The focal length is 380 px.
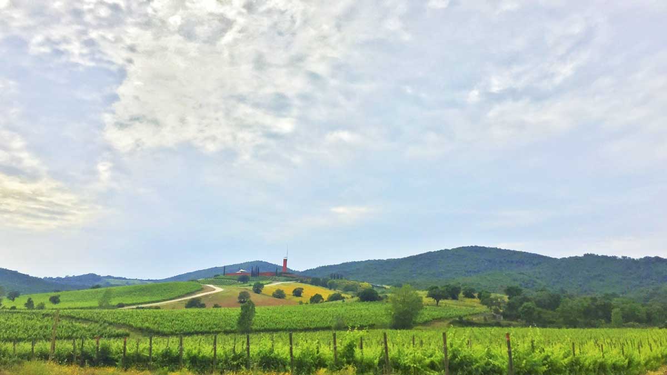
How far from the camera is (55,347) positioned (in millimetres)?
31812

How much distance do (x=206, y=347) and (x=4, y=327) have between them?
2219 inches

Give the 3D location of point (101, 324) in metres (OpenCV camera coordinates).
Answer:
(-41.00, 24.21, 66.44)

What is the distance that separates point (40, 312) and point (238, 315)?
39.0 m

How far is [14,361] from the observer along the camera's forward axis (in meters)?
24.3

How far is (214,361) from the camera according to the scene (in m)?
23.4

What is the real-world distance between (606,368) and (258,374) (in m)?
22.6

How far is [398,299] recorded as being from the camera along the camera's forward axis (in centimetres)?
7612

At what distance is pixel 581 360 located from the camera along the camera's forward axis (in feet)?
76.0

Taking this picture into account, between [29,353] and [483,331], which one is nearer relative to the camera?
[29,353]

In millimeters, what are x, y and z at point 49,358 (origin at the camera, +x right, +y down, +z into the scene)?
(-22234, 13323, 29406)

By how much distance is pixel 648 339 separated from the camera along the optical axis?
162ft

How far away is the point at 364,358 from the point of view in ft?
68.0

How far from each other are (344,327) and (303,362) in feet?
174

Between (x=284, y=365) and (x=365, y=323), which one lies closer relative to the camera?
(x=284, y=365)

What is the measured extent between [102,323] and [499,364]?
70.8 m

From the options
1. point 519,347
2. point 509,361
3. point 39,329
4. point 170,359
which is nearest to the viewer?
point 509,361

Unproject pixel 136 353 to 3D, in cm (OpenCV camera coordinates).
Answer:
(-1395, 1171, 2662)

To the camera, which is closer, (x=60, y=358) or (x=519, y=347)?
(x=519, y=347)

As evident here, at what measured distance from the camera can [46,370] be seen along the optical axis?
779 inches

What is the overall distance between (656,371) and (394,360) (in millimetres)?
24080

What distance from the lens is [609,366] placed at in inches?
984

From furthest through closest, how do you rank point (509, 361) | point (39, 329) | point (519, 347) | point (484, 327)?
point (484, 327) → point (39, 329) → point (519, 347) → point (509, 361)
